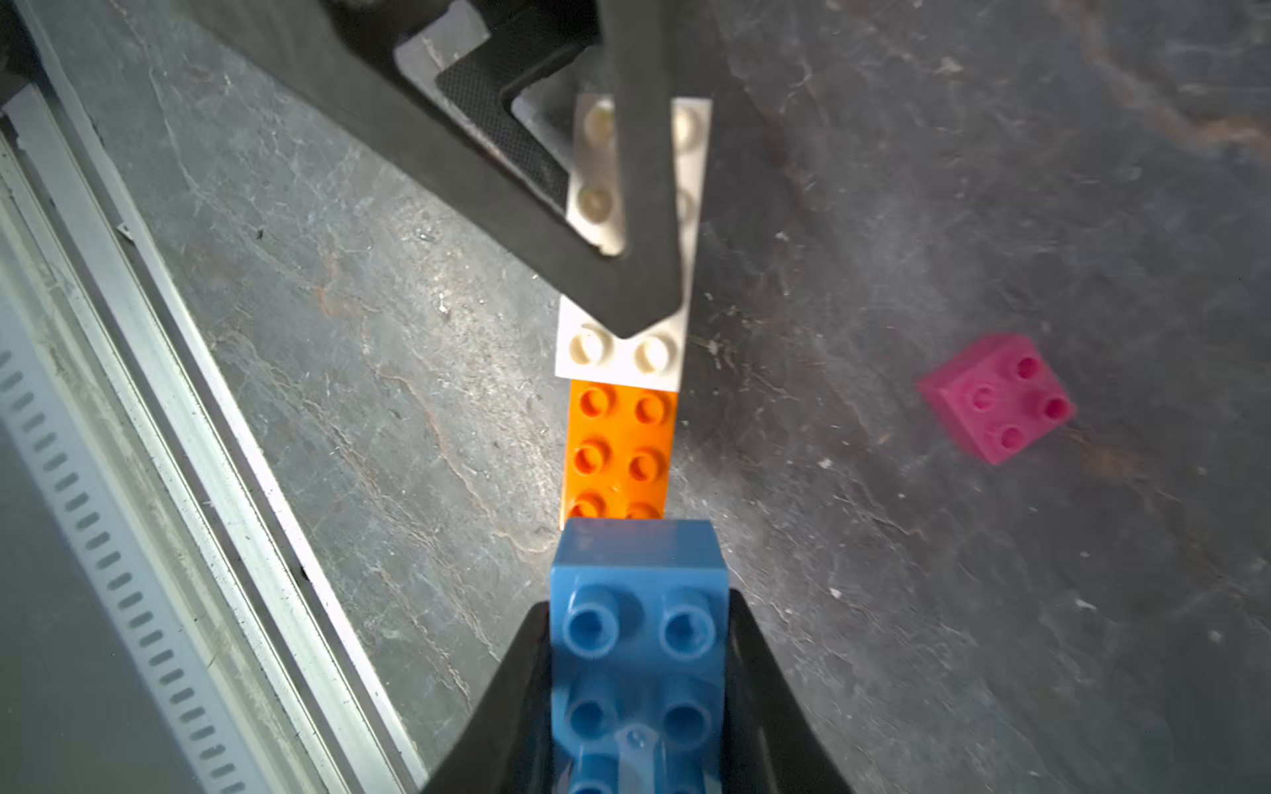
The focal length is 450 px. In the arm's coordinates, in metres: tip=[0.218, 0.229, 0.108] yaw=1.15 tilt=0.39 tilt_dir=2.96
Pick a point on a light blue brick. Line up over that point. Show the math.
Light blue brick: pixel (640, 583)
Going straight down, the gripper lands at: (628, 637)
Error right in the picture ≈ 0.003 m
Error up in the picture ≈ 0.020 m
Picture right, in the arm's axes = (cos(yaw), sin(yaw)) = (cos(1.15), sin(1.15)) = (0.408, 0.913)
Picture up, in the arm's axes = (-sin(yaw), cos(yaw)) = (-0.913, 0.408)
Move = error right * picture right + error up * picture up = 0.003 * (0.408, 0.913) + 0.020 * (-0.913, 0.408) = (-0.017, 0.011) m
New position = tip + move = (0.218, 0.229) + (-0.017, 0.011) = (0.201, 0.240) m
Distance to move = sqrt((-0.017)^2 + 0.011^2) = 0.02025 m
Lined up already (within 0.02 m)? 0.02025 >= 0.02, so no
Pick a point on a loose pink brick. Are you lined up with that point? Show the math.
Loose pink brick: pixel (997, 398)
Going straight down, the gripper lands at: (628, 637)
Error right in the picture ≈ 0.120 m
Error up in the picture ≈ 0.041 m
Picture right, in the arm's axes = (cos(yaw), sin(yaw)) = (cos(1.15), sin(1.15)) = (0.408, 0.913)
Picture up, in the arm's axes = (-sin(yaw), cos(yaw)) = (-0.913, 0.408)
Move = error right * picture right + error up * picture up = 0.120 * (0.408, 0.913) + 0.041 * (-0.913, 0.408) = (0.012, 0.126) m
New position = tip + move = (0.218, 0.229) + (0.012, 0.126) = (0.230, 0.355) m
Distance to move = sqrt(0.012^2 + 0.126^2) = 0.127 m
Lined up (within 0.02 m)? 0.127 >= 0.02, so no
